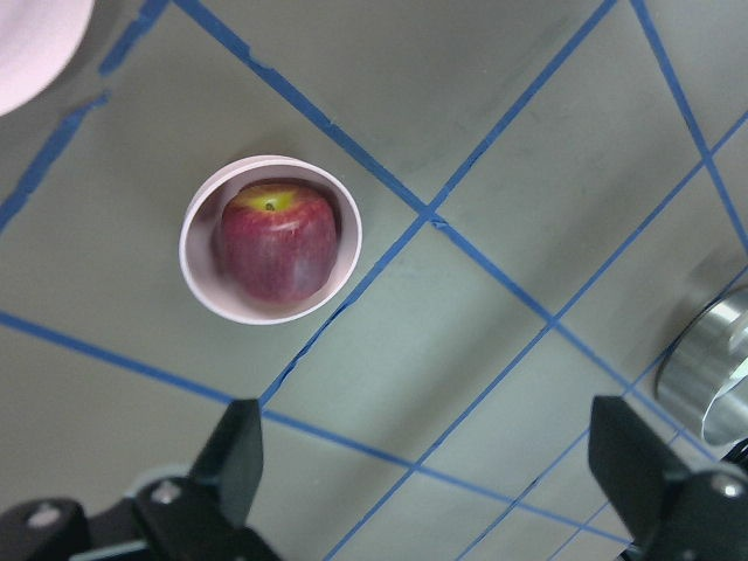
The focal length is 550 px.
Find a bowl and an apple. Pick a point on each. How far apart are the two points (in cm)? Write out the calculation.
Bowl: pixel (216, 291), depth ~ 37.2 cm
Apple: pixel (278, 233), depth ~ 34.1 cm
Offset across the image ~ 6.1 cm
Depth offset = 37.2 - 34.1 = 3.1 cm
Distance = sqrt(offset across the image**2 + depth offset**2) = sqrt(6.1**2 + 3.1**2) = 6.8 cm
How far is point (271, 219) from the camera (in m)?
0.341
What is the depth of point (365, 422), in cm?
56.6
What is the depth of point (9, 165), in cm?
32.2
